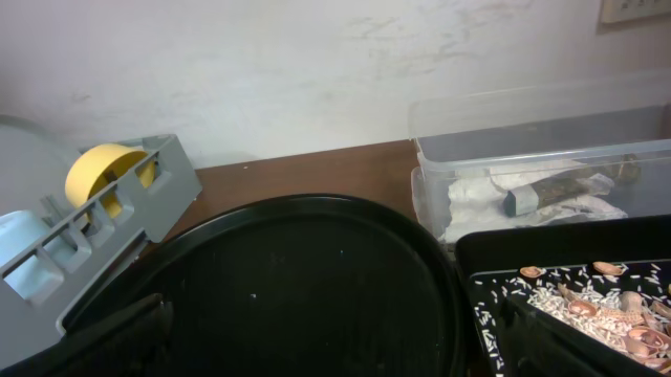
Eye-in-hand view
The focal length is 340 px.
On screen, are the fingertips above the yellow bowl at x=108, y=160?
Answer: no
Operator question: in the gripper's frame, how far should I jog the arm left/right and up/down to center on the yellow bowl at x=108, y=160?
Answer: left by 28.7cm; down by 7.5cm
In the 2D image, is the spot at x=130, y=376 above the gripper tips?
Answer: no
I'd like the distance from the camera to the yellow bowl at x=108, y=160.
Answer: 42.8cm
